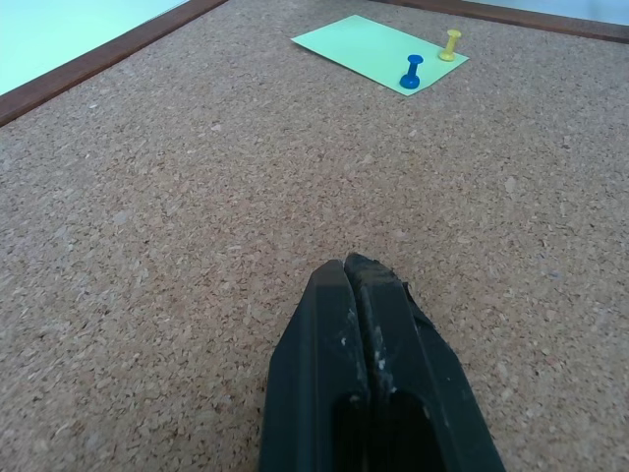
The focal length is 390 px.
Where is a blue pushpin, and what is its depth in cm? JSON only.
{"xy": [412, 72], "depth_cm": 17.1}
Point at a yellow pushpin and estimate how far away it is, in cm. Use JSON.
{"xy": [451, 41], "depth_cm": 18.5}
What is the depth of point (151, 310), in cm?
10.2
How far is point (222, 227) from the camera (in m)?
0.120
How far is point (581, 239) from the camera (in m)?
0.118
